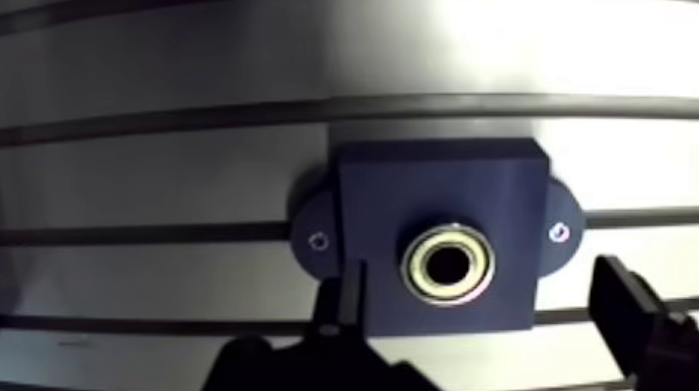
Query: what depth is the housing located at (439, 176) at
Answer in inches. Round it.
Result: The depth is 8 inches.
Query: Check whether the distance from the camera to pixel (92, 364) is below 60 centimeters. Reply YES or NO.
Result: YES.
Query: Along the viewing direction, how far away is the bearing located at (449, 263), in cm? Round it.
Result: Somewhere near 21 centimeters.
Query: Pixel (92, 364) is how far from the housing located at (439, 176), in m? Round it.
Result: Just about 0.21 meters.
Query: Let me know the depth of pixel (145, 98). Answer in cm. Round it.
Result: 21 centimeters or so.
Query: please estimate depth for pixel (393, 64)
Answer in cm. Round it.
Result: Close to 21 centimeters.
